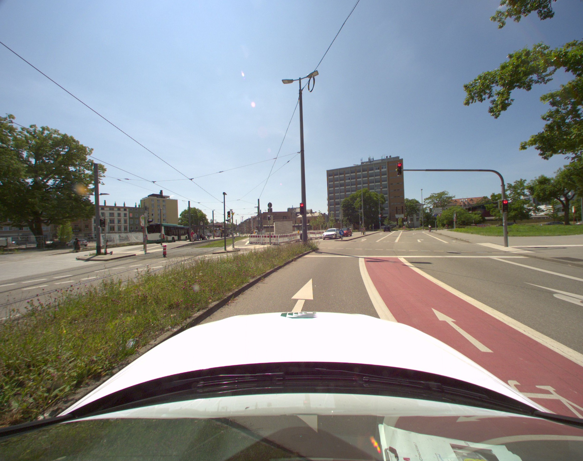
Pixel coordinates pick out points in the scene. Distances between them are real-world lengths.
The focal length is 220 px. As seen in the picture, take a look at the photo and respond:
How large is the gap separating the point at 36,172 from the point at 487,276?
5993cm

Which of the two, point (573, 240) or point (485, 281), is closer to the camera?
point (485, 281)

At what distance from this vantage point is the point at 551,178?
39.7 m

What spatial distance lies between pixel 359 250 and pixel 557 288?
9640 mm

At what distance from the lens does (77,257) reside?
17683mm

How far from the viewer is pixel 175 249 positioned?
2354 centimetres

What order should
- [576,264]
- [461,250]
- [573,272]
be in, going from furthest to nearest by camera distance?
[461,250] → [576,264] → [573,272]

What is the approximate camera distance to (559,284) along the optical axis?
223 inches

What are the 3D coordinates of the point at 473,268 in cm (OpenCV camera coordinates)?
(636, 140, 780)

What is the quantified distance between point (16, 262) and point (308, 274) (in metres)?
24.0

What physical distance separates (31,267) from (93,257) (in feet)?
10.4

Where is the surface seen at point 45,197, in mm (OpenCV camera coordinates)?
(-41771, -5144, 36434)

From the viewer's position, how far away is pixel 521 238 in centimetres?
1903

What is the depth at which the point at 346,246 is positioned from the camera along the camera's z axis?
58.8ft

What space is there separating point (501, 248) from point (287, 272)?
49.3ft

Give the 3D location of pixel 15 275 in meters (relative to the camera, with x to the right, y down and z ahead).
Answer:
(-12.49, 2.04, 9.72)

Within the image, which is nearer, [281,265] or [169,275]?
[169,275]

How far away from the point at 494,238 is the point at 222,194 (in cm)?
2521

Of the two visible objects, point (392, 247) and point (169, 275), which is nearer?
point (169, 275)

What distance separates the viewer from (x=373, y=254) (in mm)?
12438

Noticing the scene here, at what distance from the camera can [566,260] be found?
869 centimetres

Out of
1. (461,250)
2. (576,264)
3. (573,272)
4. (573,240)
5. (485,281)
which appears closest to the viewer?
(485,281)

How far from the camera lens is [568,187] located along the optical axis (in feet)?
41.3
